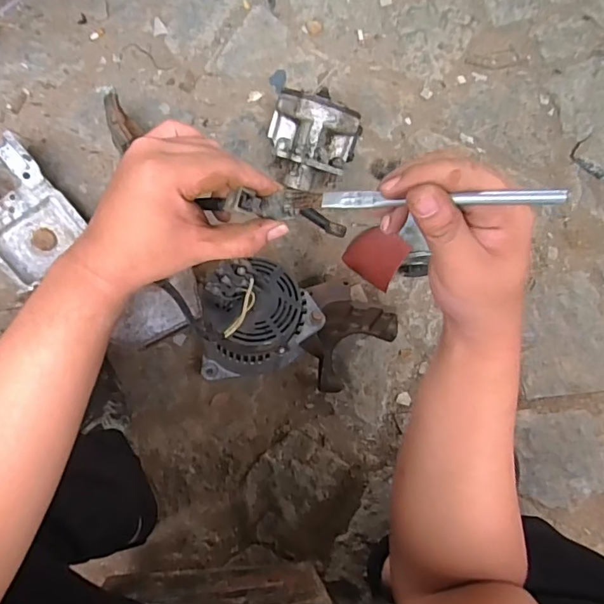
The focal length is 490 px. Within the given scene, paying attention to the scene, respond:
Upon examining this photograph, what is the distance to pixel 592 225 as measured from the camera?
0.866 metres

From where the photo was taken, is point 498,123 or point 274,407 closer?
point 274,407

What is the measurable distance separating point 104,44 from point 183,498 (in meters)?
0.743

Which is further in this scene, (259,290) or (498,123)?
(498,123)

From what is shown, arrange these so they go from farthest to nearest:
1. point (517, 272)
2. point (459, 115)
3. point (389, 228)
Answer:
point (459, 115) → point (389, 228) → point (517, 272)

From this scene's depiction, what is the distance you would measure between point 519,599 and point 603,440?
0.527 m

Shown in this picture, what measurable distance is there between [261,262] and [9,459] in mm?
404

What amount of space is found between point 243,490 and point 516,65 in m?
0.869

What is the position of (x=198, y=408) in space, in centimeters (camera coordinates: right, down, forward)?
(-15.7, 16.2, 75.3)

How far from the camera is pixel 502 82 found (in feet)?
2.897

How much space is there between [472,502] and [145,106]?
750 millimetres

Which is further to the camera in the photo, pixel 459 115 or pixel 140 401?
pixel 459 115

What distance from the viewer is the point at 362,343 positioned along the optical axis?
78.0 cm

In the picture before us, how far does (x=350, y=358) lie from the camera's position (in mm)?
775

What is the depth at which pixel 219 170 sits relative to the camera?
1.031ft

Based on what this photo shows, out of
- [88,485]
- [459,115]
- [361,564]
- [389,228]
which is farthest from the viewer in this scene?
[459,115]

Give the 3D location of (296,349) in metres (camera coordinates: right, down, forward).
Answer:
(-0.008, 0.072, 0.746)

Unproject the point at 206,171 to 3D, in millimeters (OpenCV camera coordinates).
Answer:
(-60, -82, 310)

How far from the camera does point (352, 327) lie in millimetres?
770

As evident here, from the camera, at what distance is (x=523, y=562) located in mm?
383

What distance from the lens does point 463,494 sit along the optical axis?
14.75 inches

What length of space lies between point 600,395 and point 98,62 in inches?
38.87

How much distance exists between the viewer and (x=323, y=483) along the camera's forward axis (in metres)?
0.742
